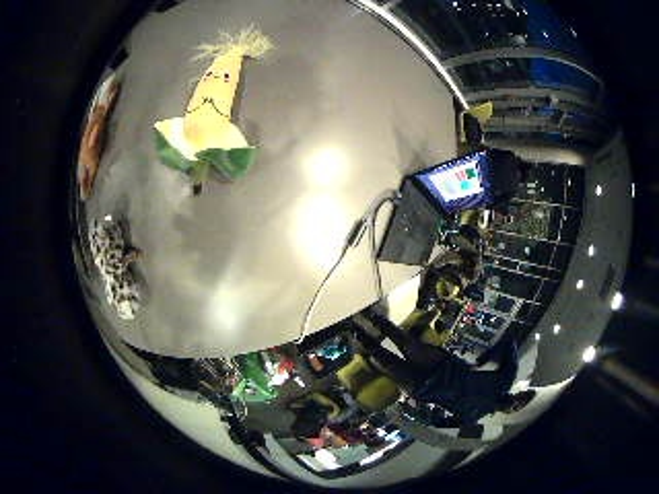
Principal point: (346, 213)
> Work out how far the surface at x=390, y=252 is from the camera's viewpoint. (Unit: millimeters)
Roughly 418 millimeters
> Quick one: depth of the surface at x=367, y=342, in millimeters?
Roughly 995 millimeters
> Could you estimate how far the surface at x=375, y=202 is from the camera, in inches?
Roughly 14.9 inches
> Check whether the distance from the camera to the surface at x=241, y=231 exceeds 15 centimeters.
Yep
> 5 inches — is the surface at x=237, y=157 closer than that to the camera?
Nope
